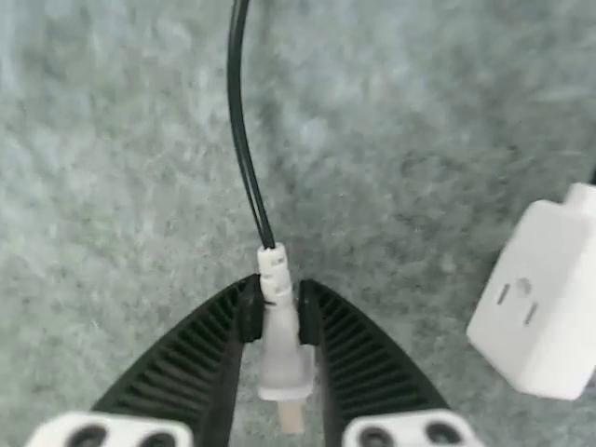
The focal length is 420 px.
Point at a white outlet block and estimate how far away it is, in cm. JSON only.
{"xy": [539, 318], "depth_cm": 11.0}
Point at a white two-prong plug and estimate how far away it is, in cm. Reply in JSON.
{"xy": [282, 358], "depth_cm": 12.1}
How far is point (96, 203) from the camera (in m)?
0.120
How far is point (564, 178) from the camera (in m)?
0.126
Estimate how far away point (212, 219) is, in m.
0.123
